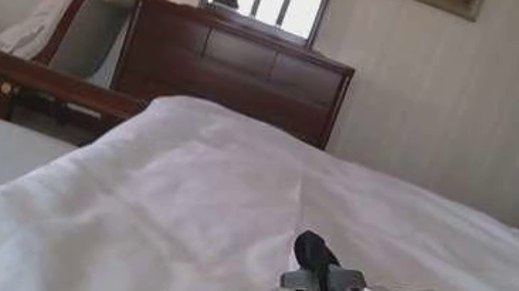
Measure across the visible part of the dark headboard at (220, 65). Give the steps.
True span ~ 114.3 cm
Opposite edges: (125, 40), (342, 99)
Span in pixels = sqrt((342 - 125)**2 + (99 - 40)**2) = 225 px
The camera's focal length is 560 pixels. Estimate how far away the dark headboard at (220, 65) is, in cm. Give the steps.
Distance = focal length * true span / span in pixels = 560 * 114.3 / 225 = 284.5 cm
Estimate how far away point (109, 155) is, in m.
0.748
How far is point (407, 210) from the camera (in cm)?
99.9
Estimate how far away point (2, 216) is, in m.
0.431
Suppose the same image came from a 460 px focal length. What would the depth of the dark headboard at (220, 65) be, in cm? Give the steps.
Distance = focal length * true span / span in pixels = 460 * 114.3 / 225 = 233.7 cm
